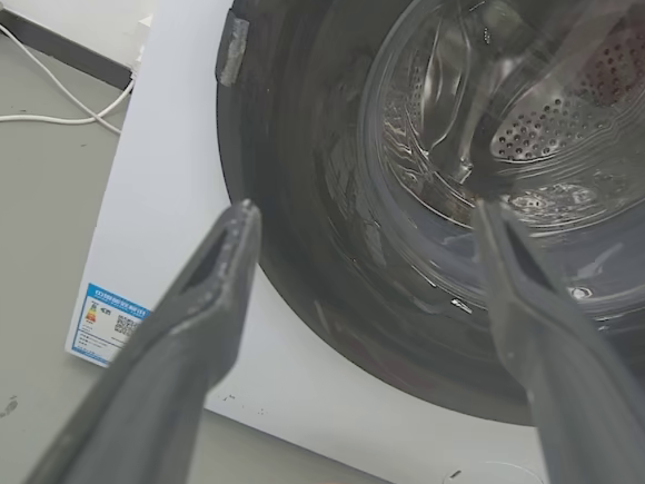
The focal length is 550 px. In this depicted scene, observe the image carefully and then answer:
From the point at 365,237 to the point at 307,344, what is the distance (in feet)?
0.530

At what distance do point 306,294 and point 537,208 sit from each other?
21.9 cm

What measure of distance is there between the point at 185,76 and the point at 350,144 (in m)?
0.134

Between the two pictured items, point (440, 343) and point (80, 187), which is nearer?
point (440, 343)

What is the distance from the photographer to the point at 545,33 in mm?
379

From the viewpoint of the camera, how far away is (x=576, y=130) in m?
0.428

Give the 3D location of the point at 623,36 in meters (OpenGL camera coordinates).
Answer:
(0.219, 0.150, -0.363)

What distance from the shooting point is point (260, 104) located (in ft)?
1.267

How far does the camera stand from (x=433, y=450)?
2.095ft

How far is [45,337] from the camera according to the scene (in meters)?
0.692

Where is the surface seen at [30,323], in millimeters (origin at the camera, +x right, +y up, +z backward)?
(-349, -95, -701)

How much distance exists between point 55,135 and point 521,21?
853 millimetres

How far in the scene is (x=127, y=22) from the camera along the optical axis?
1.057m

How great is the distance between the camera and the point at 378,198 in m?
0.454

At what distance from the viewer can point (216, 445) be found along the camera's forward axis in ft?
2.180

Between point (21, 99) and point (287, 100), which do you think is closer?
point (287, 100)

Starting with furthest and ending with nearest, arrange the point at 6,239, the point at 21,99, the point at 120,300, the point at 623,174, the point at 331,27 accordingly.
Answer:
the point at 21,99
the point at 6,239
the point at 120,300
the point at 623,174
the point at 331,27

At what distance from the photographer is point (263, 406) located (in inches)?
25.59

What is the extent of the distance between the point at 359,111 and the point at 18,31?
40.10 inches

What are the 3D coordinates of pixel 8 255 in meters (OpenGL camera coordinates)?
(-0.411, -0.015, -0.759)

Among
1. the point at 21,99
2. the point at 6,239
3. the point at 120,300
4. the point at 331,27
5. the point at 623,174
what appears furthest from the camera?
the point at 21,99

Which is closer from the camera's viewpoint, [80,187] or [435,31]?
[435,31]

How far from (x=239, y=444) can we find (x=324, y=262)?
322 millimetres
